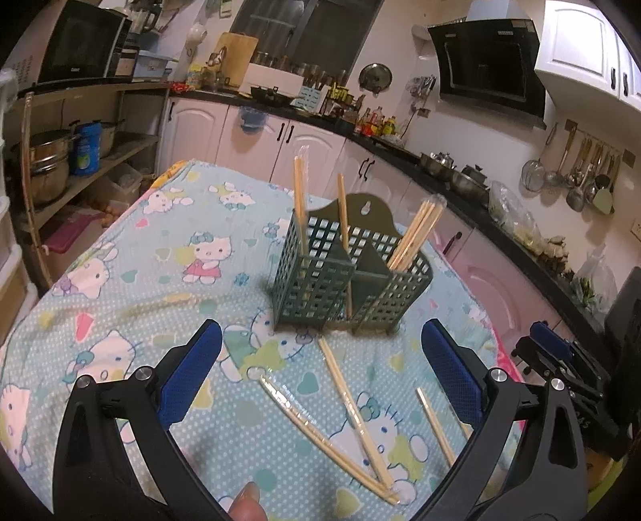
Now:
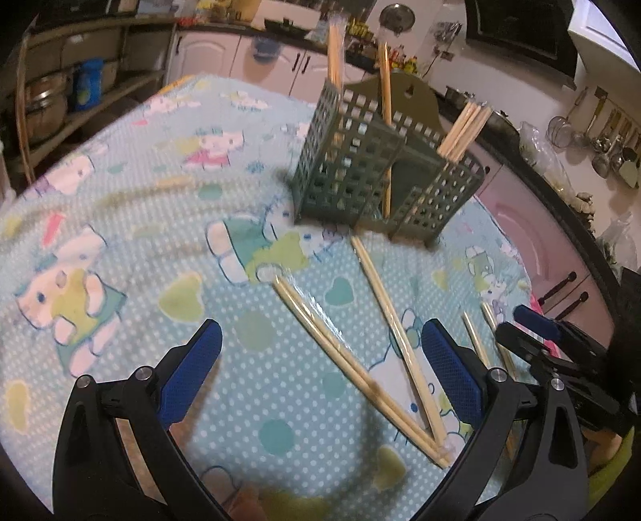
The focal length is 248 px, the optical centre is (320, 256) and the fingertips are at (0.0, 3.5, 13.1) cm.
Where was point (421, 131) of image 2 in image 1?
[378, 239]
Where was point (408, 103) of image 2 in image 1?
[365, 219]
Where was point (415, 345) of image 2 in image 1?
[368, 419]
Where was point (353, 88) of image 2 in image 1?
[317, 215]
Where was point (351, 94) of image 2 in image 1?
[315, 219]
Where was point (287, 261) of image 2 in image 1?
[269, 363]
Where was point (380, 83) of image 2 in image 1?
[339, 208]
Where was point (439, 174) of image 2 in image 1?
[389, 284]
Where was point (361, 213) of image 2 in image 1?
[327, 317]
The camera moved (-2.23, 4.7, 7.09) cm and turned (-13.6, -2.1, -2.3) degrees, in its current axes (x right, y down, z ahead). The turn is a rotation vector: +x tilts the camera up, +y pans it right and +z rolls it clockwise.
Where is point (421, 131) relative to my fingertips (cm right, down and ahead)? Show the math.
Match in image 1: (378, 239)
Lens distortion: too large to triangulate
Depth ≈ 23.9 cm
Right of the camera ≈ 11.5 cm
Down from the camera ≈ -14.2 cm
Offset = (right, down, depth) - fingertips = (11.5, -14.2, 23.9) - (0.0, 3.5, 13.1) = (11.5, -17.7, 10.8) cm
Between the fingers? no
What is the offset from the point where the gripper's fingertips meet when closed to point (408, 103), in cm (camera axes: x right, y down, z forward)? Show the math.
Match in image 1: (365, 219)
Lens distortion: too large to triangulate
Depth ≈ 21.4 cm
Right of the camera ≈ 9.4 cm
Down from the camera ≈ -16.1 cm
Offset = (right, down, depth) - fingertips = (9.4, -16.1, 21.4) - (0.0, 3.5, 13.1) = (9.4, -19.6, 8.3) cm
Between the fingers? no
